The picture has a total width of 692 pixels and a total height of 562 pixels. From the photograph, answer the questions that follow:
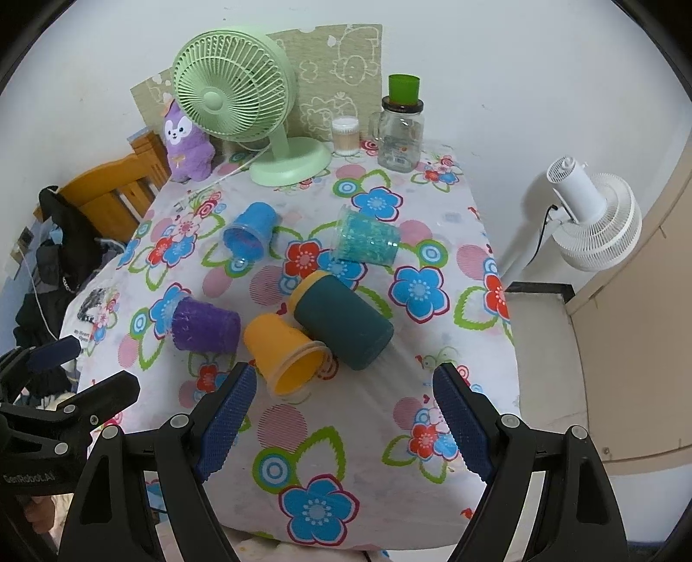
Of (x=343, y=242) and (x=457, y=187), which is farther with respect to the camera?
(x=457, y=187)

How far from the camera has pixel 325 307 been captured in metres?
0.276

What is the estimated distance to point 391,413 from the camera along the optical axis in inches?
10.55

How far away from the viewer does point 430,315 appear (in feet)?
1.049

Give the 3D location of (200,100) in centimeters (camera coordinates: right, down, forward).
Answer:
(-21.0, -28.7, 27.0)

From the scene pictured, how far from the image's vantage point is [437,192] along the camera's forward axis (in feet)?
1.413

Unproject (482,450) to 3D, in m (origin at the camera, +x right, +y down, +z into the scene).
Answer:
(0.043, 0.048, 0.065)

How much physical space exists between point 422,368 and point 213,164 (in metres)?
0.641

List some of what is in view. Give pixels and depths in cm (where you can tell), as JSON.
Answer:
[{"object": "dark teal cup", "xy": [344, 322], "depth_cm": 26.8}, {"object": "white fan", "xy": [593, 221]}, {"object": "blue cup", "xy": [251, 234]}, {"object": "purple cup", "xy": [206, 325], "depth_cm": 27.3}, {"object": "clear teal-patterned cup", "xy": [366, 238]}, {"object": "orange cup", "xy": [288, 357], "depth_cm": 23.8}]

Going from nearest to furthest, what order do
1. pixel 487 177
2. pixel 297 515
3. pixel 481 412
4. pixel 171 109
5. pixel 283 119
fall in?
pixel 481 412
pixel 297 515
pixel 283 119
pixel 171 109
pixel 487 177

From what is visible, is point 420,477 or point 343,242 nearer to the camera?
point 420,477

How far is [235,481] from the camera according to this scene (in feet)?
0.770

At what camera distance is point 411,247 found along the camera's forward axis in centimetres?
37.3

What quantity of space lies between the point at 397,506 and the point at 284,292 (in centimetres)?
29.9

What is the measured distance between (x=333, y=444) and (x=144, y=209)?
0.893m

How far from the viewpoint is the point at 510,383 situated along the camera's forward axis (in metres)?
0.267

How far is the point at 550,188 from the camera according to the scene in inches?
22.28

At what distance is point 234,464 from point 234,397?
0.236 m
